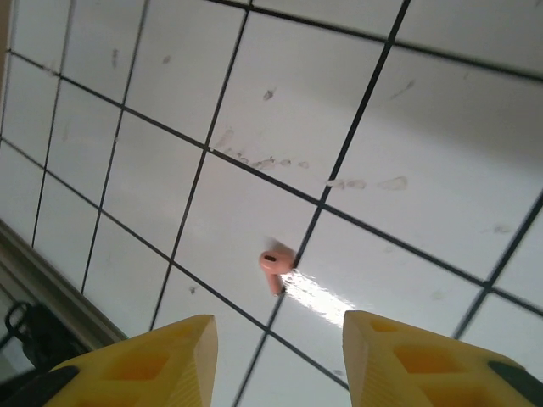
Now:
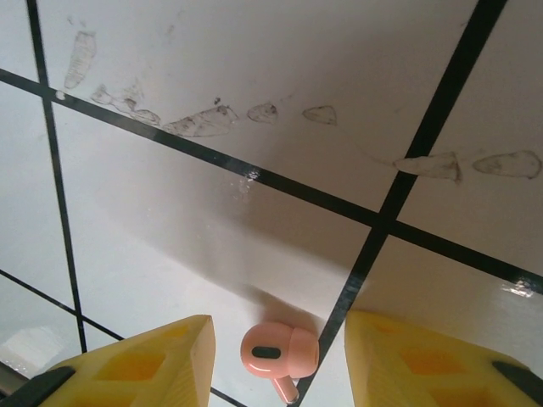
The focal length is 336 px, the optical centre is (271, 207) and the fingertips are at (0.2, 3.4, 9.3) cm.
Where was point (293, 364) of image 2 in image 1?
[280, 266]
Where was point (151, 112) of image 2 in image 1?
[246, 159]
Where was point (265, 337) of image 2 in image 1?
[271, 254]
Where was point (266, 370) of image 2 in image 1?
[268, 267]
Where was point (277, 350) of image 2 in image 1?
[275, 258]
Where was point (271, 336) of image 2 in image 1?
[273, 254]
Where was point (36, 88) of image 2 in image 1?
[202, 146]
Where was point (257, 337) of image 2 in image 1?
[267, 253]
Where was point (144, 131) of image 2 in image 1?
[241, 165]
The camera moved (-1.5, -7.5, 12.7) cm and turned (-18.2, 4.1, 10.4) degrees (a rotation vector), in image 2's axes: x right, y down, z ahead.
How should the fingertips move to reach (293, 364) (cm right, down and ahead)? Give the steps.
Same point in image 1: (280, 266)
Lens distortion: small
With the camera's turn undone = (280, 266) rotated by (18.2, -4.1, -10.4) degrees = (257, 158)
Disparity in y = 158 - 364 = -206 px
Pixels from centre = 158 - 207 = -49 px
Depth = (focal length * move down - pixels from centre * move ahead) / disparity = (336 * (-7.5) - (-49) * 12.7) / (-206) = (-2520 - (-622.3)) / (-206) = -1897.7 / (-206) = 9.2 cm
Right of the camera = (x - centre x) * depth / focal length = (293 - 271) * 9.2 / 336 = 0.6 cm
Down from the camera = (y - centre y) * depth / focal length = (364 - 207) * 9.2 / 336 = 4.3 cm
From the fingertips = (right, down, depth) - fingertips = (0.6, 4.3, 9.2) - (0.2, 3.4, 9.3) = (0.4, 0.9, -0.1) cm
Between the fingers? yes
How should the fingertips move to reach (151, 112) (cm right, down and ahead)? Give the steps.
Same point in image 1: (246, 159)
Lens distortion: small
With the camera's turn undone = (246, 159) rotated by (18.2, -4.1, -10.4) degrees = (198, 49)
Disparity in y = 49 - 112 = -63 px
Pixels from centre = 49 - 207 = -158 px
Depth = (focal length * move down - pixels from centre * move ahead) / disparity = (336 * (-7.5) - (-158) * 12.7) / (-63) = (-2520 - (-2006.6)) / (-63) = -513.4 / (-63) = 8.1 cm
Right of the camera = (x - centre x) * depth / focal length = (151 - 271) * 8.1 / 336 = -2.9 cm
Down from the camera = (y - centre y) * depth / focal length = (112 - 207) * 8.1 / 336 = -2.3 cm
From the fingertips = (right, down, depth) - fingertips = (-2.9, -2.3, 8.1) - (0.2, 3.4, 9.3) = (-3.1, -5.7, -1.2) cm
Between the fingers? no
